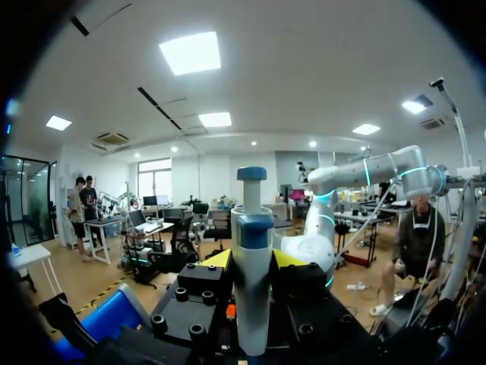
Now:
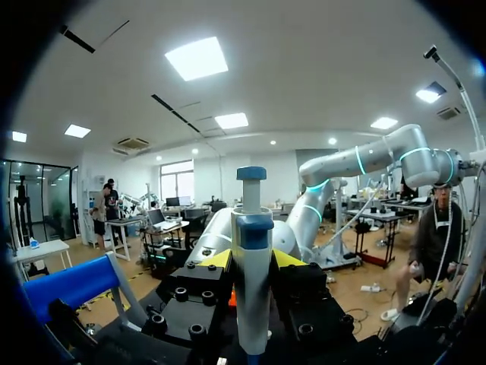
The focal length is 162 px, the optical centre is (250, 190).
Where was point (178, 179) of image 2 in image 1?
[156, 178]
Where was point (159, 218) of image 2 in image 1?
[140, 219]
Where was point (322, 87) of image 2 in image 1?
[311, 91]
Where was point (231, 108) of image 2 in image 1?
[217, 106]
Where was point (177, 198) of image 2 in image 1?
[154, 196]
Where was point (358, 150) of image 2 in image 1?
[366, 164]
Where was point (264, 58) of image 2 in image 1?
[259, 59]
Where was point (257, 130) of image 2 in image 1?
[240, 130]
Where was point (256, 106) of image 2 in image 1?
[242, 106]
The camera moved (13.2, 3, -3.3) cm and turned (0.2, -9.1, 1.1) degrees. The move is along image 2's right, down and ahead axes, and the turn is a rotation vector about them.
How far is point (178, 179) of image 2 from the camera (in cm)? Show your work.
Match in image 1: (156, 178)
Lens distortion: too large to triangulate
Depth by eye: about 563.8 cm
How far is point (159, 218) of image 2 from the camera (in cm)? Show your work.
Match in image 1: (140, 219)
Lens distortion: too large to triangulate
Depth by eye: about 207.9 cm
